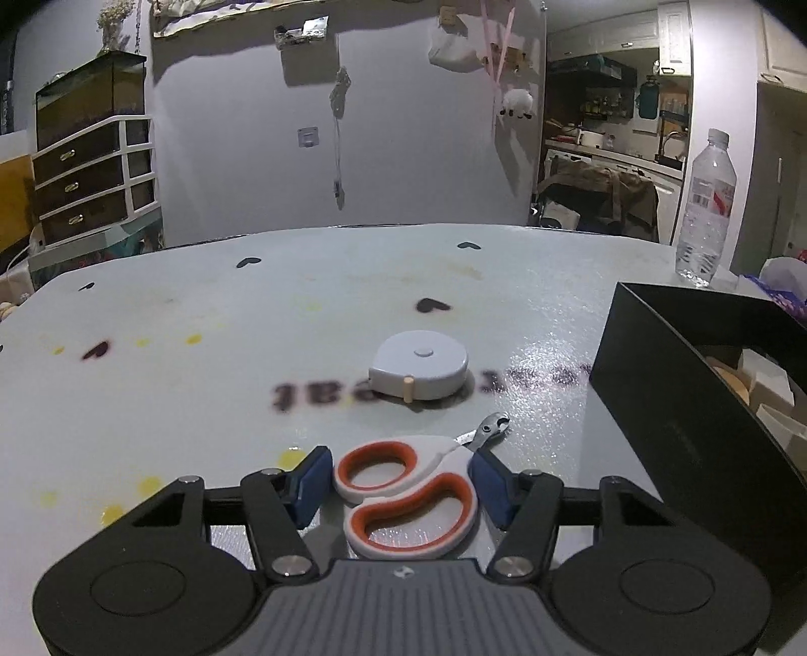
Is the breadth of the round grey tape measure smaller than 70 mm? Yep.
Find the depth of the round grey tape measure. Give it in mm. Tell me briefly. Close to 199 mm.
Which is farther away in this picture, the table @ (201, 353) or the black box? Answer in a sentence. The farther one is the table.
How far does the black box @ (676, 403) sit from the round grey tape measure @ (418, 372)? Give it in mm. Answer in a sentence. They're about 132 mm apart.
